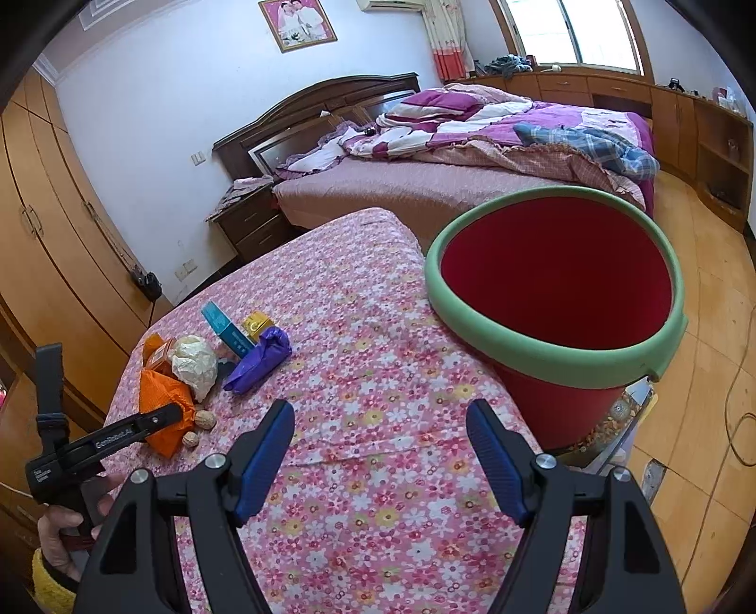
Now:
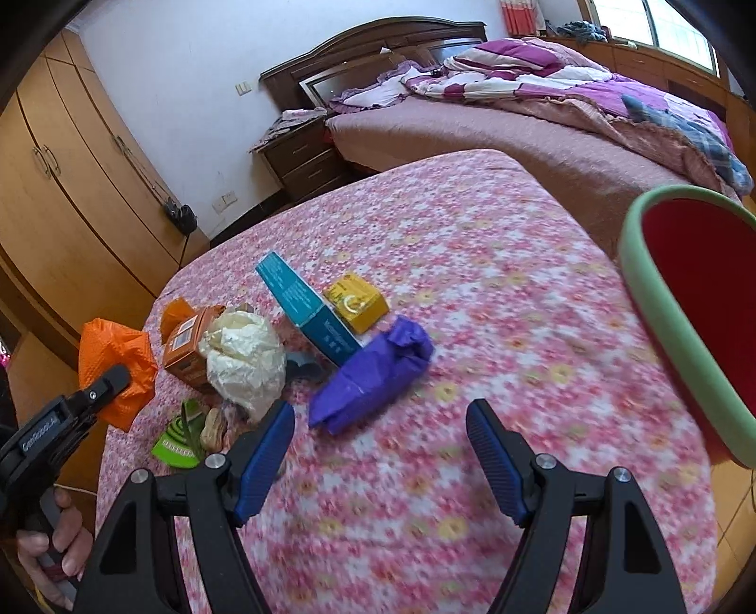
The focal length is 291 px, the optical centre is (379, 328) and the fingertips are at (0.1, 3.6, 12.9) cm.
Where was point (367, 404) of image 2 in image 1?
[254, 374]
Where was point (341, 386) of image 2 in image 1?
[240, 366]
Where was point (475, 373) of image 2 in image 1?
[314, 353]
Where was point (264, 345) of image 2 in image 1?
[203, 351]
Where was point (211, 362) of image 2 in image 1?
[174, 361]
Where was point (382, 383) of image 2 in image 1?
[260, 361]
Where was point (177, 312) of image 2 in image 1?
[153, 343]
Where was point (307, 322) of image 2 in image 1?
[222, 333]
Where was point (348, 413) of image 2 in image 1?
[244, 380]
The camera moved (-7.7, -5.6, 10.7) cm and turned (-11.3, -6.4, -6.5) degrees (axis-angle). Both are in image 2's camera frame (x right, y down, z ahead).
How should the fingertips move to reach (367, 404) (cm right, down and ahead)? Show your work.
Match in image 1: (254, 374)
Lens distortion: small
Without the rotation = (254, 374) rotated by (11.3, 6.4, 6.5) degrees = (291, 304)
Disparity in y = 304 - 404 = -100 px
Pixels from centre = 304 - 328 = -24 px
Depth = (focal length * move down - pixels from centre * move ahead) / disparity = (291 * (-5.6) - (-24) * 10.7) / (-100) = (-1629.6 - (-256.8)) / (-100) = -1372.8 / (-100) = 13.7 cm
Right of the camera = (x - centre x) * depth / focal length = (367 - 379) * 13.7 / 291 = -0.6 cm
Down from the camera = (y - centre y) * depth / focal length = (404 - 328) * 13.7 / 291 = 3.6 cm
From the fingertips = (right, down, depth) - fingertips = (-0.6, 3.6, 13.7) - (0.1, 3.6, 12.9) = (-0.7, 0.0, 0.8) cm
Would the fingertips close on that exact spot? maybe
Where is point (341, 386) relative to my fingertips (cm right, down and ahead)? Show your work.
Match in image 1: (240, 366)
Lens distortion: small
Without the rotation = (240, 366) rotated by (11.3, 6.4, 6.5) degrees = (278, 295)
Disparity in y = 295 - 386 = -91 px
Pixels from centre = 295 - 328 = -33 px
Depth = (focal length * move down - pixels from centre * move ahead) / disparity = (291 * (-5.6) - (-33) * 10.7) / (-91) = (-1629.6 - (-353.1)) / (-91) = -1276.5 / (-91) = 14.0 cm
Right of the camera = (x - centre x) * depth / focal length = (341 - 379) * 14.0 / 291 = -1.8 cm
Down from the camera = (y - centre y) * depth / focal length = (386 - 328) * 14.0 / 291 = 2.8 cm
From the fingertips = (right, down, depth) - fingertips = (-1.8, 2.8, 14.0) - (0.1, 3.6, 12.9) = (-1.9, -0.8, 1.1) cm
Would the fingertips close on that exact spot? maybe
